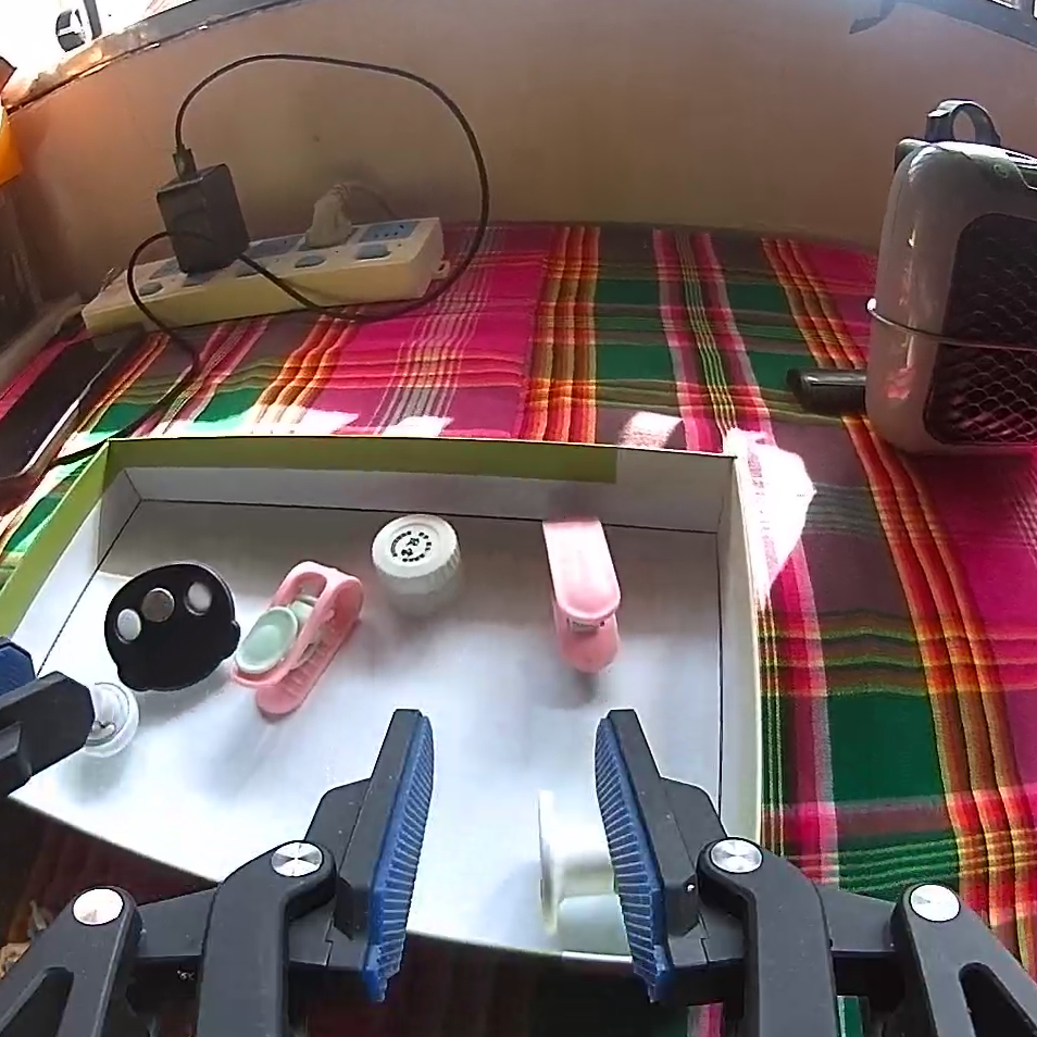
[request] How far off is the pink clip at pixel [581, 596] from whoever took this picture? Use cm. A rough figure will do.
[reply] 18 centimeters.
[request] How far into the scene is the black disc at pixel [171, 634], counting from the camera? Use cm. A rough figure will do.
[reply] 19 centimeters.
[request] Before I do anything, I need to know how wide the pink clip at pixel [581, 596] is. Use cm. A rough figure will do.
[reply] 2 centimeters.
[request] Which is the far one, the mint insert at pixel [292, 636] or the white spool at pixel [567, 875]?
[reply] The mint insert.
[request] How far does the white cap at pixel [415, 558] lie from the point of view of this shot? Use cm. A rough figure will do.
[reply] 20 centimeters.
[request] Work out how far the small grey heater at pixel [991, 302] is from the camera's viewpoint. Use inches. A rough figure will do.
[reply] 7 inches.
